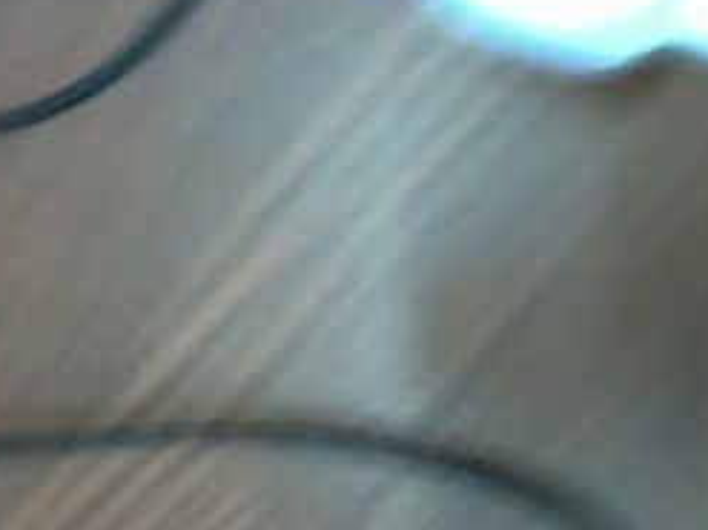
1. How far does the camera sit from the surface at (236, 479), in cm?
26.8 centimetres
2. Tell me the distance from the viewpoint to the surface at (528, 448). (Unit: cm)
24.9 centimetres
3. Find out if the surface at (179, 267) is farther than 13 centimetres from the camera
yep
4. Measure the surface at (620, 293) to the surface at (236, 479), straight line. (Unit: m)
0.120 metres
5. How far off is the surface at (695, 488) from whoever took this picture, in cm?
24.0 centimetres
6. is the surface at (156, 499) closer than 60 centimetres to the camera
yep
